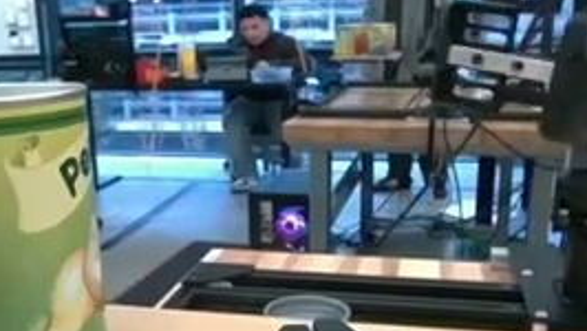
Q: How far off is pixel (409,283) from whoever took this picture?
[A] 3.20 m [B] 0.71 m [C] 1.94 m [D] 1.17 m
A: B
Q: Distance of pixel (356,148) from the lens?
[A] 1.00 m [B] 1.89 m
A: B
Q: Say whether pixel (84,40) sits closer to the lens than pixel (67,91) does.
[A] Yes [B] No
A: B
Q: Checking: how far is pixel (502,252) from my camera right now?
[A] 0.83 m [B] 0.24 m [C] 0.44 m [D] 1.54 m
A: A
